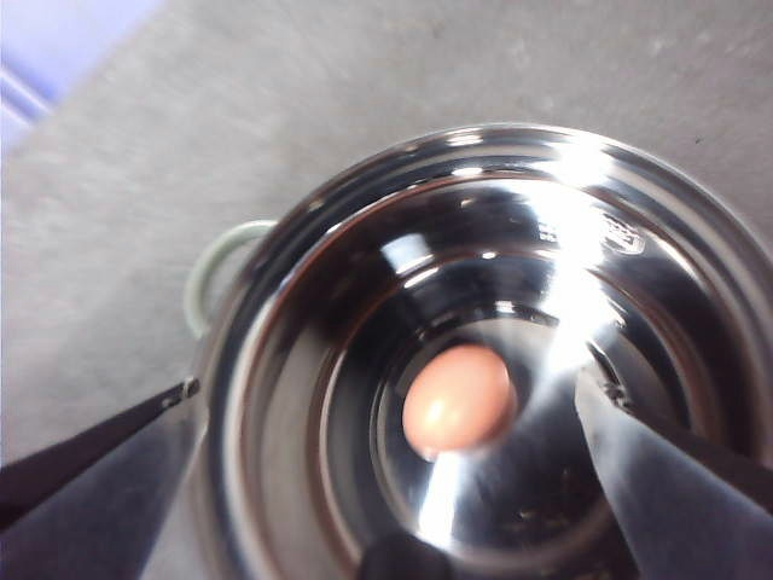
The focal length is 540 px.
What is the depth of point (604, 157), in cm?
21.5
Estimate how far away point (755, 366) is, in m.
0.187
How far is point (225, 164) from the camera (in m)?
0.476
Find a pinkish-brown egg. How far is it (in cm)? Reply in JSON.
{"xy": [458, 401], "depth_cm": 25.4}
